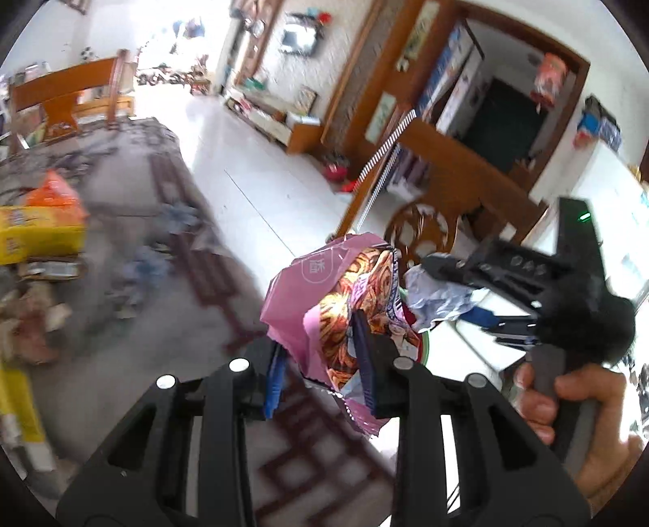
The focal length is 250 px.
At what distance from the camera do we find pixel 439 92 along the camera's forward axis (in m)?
1.895

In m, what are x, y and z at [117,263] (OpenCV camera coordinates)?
(-0.217, 0.010, 0.198)

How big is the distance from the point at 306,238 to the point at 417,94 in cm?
160.8

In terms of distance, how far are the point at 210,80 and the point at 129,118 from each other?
15.177ft

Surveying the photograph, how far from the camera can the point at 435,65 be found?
1.562m

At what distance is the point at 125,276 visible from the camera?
193mm

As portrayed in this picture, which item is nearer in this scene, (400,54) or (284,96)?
(400,54)

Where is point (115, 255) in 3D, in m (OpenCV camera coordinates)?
(-0.226, 0.001, 0.203)

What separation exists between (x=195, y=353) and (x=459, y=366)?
1.467 metres

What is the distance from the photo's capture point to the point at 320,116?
2448mm

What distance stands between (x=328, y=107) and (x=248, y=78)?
5.976 feet

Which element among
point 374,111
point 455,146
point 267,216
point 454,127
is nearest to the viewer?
point 455,146

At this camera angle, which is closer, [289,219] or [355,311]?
[355,311]

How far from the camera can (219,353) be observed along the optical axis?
183 mm

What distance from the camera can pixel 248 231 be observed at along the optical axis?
1420mm

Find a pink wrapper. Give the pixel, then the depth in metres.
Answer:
[340, 308], 0.101 metres

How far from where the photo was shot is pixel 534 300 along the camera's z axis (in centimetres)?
11.2

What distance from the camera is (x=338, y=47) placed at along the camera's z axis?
6.541 ft
